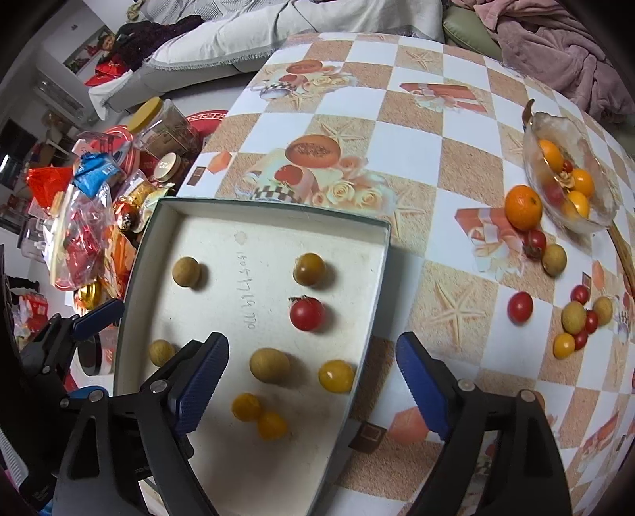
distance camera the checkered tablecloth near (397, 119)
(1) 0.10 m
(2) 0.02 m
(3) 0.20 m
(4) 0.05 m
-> 3
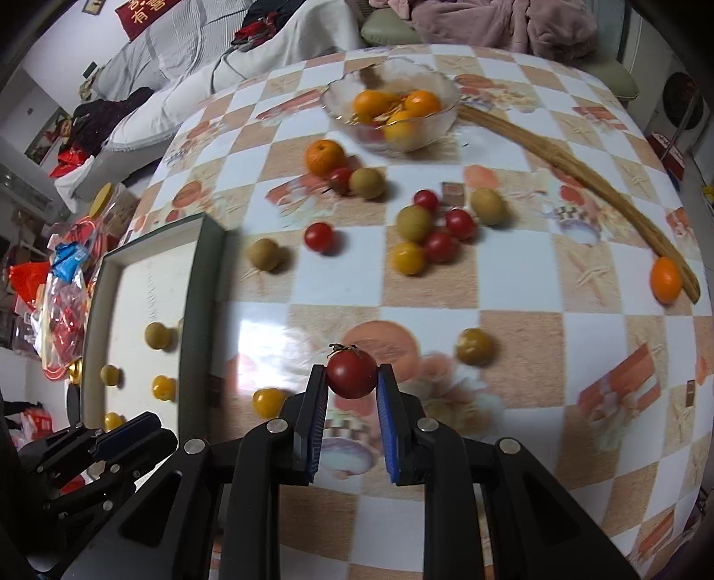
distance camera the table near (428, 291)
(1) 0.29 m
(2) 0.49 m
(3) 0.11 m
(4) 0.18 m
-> 4
